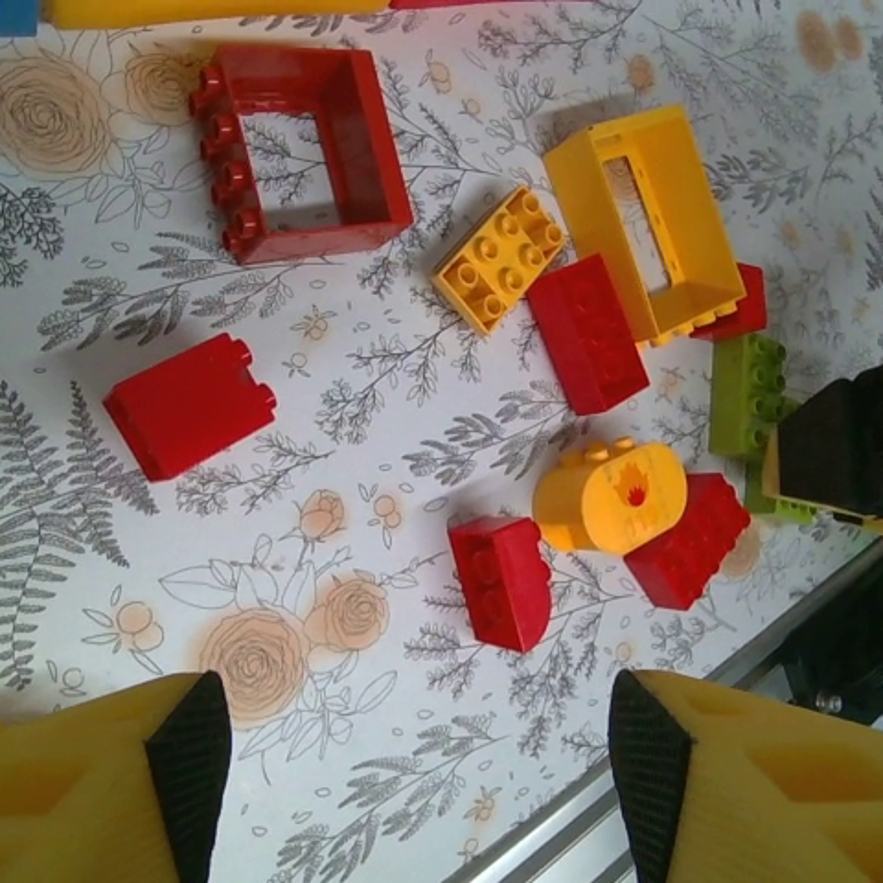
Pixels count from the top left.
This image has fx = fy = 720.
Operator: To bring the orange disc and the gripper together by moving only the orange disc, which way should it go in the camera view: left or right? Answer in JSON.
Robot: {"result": "left"}
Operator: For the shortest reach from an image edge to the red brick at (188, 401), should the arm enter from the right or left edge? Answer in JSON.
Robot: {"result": "left"}
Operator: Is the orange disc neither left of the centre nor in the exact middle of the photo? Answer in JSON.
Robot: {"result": "yes"}
